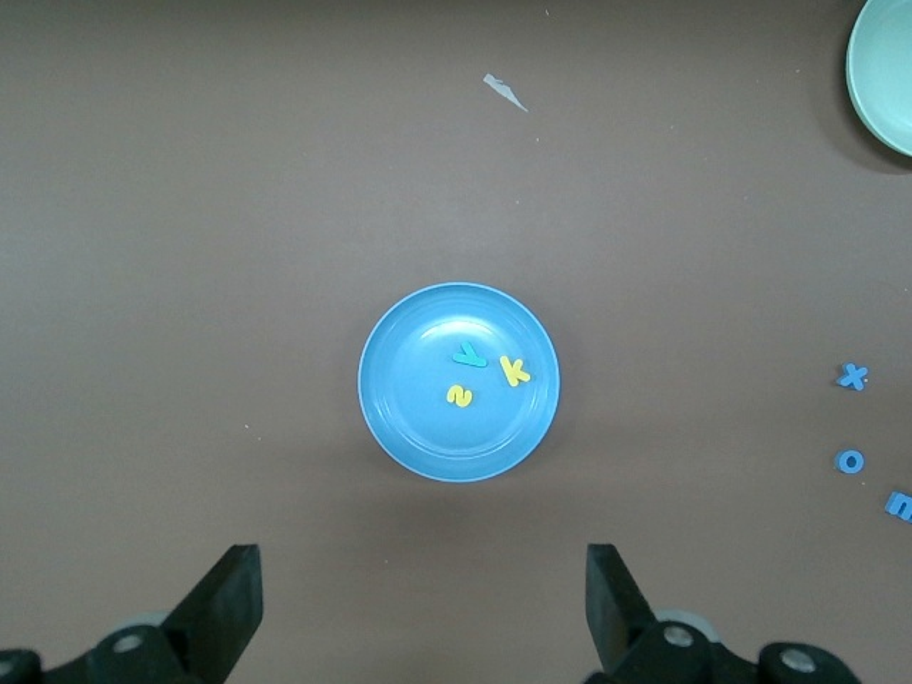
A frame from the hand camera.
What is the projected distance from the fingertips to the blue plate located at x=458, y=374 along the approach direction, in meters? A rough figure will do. Something like 0.40 meters.
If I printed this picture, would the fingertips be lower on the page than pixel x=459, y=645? No.
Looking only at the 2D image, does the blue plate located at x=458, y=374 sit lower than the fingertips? No.
